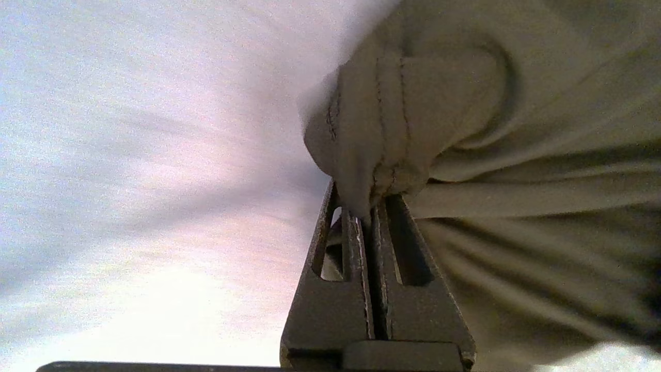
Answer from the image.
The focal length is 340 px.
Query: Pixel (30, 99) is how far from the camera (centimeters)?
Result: 13.8 cm
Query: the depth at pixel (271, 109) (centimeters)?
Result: 15.9 cm
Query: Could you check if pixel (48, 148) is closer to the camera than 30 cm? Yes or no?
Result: yes
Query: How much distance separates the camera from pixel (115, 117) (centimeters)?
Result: 14.5 cm
